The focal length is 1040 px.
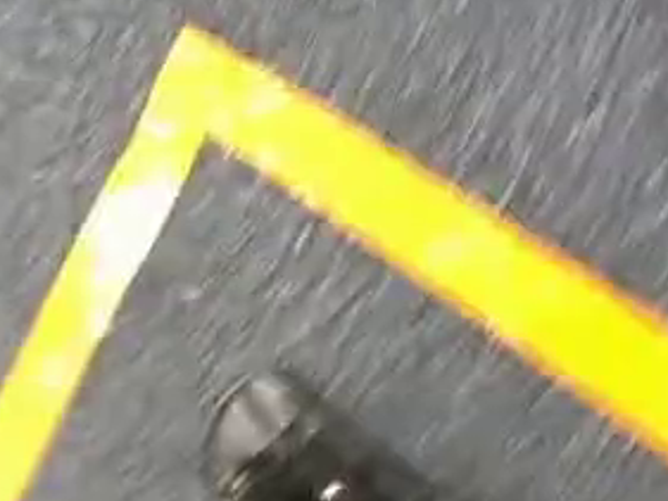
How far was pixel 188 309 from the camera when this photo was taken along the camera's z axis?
0.74 m

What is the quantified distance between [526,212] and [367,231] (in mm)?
108

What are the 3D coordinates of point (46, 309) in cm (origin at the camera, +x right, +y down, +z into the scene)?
(-22.5, 4.7, 79.7)

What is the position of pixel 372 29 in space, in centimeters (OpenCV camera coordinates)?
(2.3, -13.9, 64.7)

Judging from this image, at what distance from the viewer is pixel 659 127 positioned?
583 mm

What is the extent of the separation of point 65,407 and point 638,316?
0.42 metres

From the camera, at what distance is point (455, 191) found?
646 mm

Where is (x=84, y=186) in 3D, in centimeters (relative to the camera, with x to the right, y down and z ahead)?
(-19.0, -4.9, 77.2)

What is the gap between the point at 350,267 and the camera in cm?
68.2

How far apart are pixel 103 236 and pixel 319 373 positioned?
0.654 ft

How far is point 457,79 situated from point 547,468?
0.24 metres

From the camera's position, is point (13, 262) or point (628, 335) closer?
point (628, 335)

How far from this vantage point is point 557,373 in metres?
0.66

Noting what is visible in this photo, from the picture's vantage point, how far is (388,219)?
0.68m

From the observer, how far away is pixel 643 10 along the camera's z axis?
0.58m

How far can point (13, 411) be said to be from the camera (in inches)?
32.32

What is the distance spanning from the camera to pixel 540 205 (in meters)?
0.62

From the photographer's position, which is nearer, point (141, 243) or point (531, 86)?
point (531, 86)

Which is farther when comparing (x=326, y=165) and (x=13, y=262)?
(x=13, y=262)

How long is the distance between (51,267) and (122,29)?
0.636ft

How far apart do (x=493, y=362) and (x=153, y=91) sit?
0.30m
